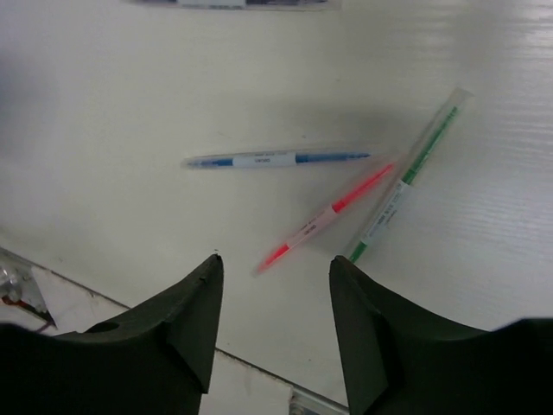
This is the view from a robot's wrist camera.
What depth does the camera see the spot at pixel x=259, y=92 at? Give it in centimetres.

Estimated at 21.0 cm.

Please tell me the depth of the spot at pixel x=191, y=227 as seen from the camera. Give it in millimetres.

About 293 mm from the camera.

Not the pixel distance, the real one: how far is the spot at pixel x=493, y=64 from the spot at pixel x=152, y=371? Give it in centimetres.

The distance is about 17.7 cm.

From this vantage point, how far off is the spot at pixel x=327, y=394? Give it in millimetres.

The spot at pixel x=327, y=394 sits about 304 mm away.

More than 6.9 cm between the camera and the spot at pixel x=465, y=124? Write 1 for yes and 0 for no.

1

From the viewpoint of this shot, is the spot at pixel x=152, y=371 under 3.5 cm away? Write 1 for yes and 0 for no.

0

